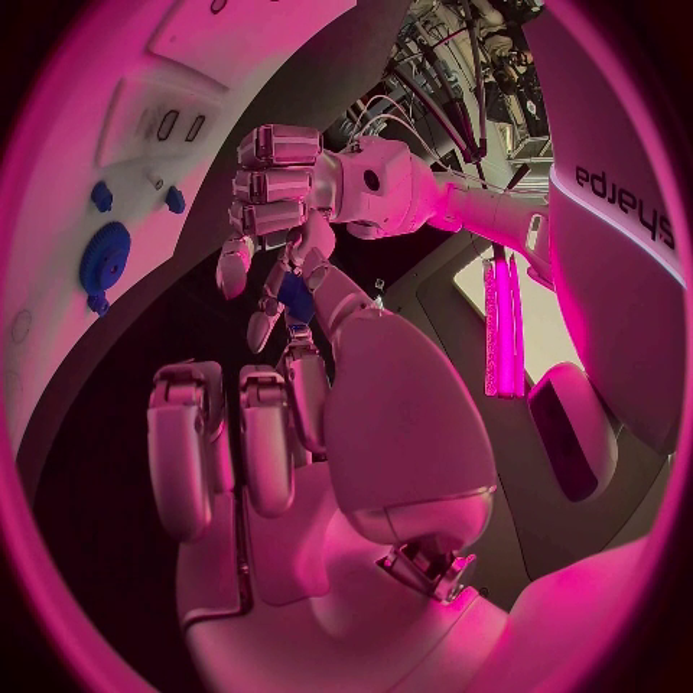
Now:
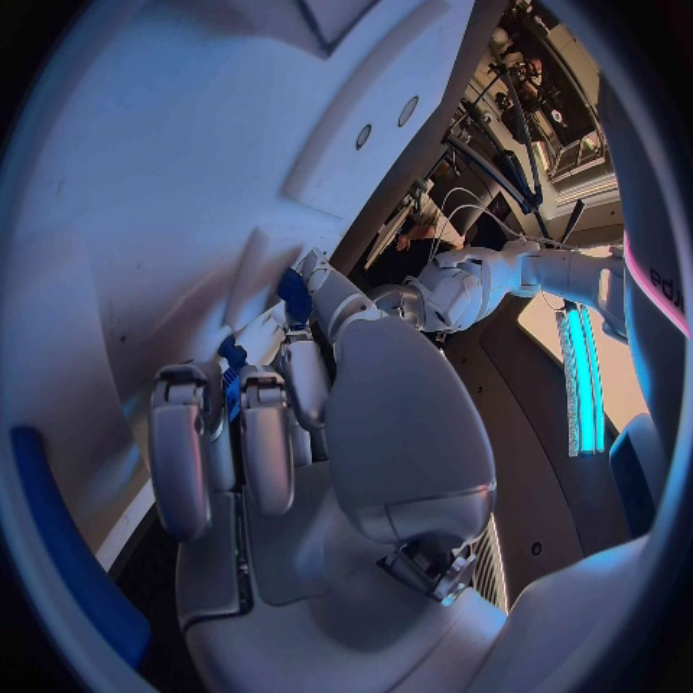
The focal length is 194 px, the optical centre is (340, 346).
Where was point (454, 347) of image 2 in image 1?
[390, 293]
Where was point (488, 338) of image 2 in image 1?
[424, 290]
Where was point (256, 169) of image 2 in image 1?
out of view
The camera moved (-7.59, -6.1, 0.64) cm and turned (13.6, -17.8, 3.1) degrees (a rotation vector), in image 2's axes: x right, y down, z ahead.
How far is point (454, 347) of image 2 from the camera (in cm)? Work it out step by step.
Same point in image 1: (390, 293)
Lens distortion: too large to triangulate
Estimated depth ~ 273.0 cm
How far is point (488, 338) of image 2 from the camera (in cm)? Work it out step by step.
Same point in image 1: (424, 290)
Lens distortion: too large to triangulate
Estimated depth ~ 207.1 cm
